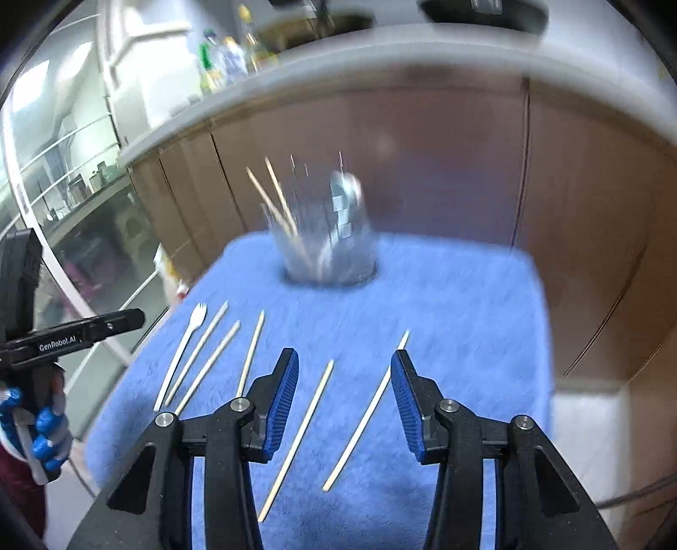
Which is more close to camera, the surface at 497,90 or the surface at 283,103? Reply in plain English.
The surface at 497,90 is closer to the camera.
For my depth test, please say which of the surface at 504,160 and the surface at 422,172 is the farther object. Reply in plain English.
The surface at 422,172 is the more distant one.
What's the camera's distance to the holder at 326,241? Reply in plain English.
About 33.0 cm.
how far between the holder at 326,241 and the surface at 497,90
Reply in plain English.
Close to 31.5 cm.
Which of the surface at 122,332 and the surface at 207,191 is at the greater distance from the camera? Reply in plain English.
The surface at 207,191.
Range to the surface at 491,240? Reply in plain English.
The depth is 37.8 cm.
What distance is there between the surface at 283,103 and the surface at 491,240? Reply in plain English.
40.8 cm
